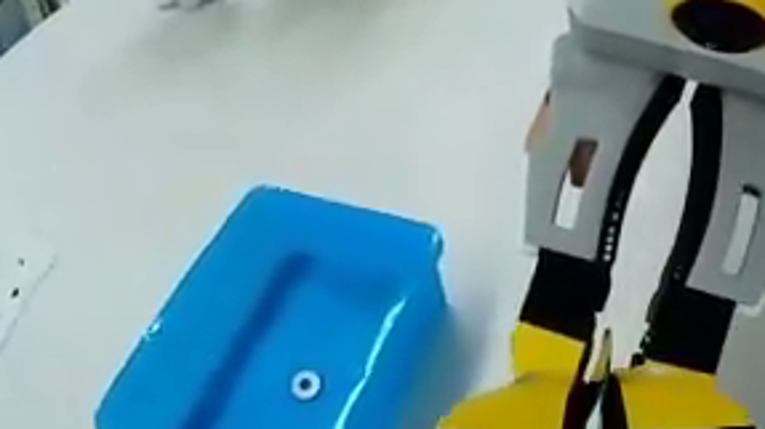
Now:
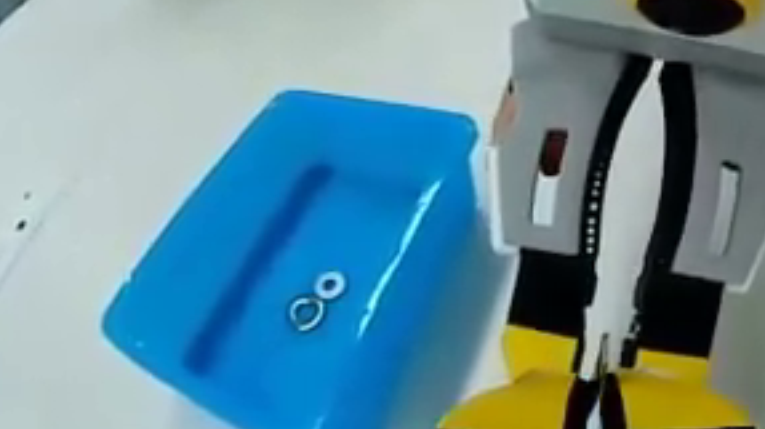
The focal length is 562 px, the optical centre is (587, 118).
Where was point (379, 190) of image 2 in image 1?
[351, 292]
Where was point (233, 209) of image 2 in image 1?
[212, 303]
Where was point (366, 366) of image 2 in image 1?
out of view
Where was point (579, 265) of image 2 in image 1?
moved
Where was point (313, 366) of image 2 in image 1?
out of view
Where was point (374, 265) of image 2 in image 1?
[347, 372]
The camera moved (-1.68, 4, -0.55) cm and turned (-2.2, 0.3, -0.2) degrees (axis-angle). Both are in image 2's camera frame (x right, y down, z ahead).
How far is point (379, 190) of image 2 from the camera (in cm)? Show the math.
Match in image 1: (351, 292)
Lens distortion: too large to triangulate
Estimated depth ≈ 28.7 cm
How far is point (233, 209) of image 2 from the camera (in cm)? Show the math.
Match in image 1: (212, 303)
Lens distortion: too large to triangulate
Estimated depth ≈ 23.6 cm
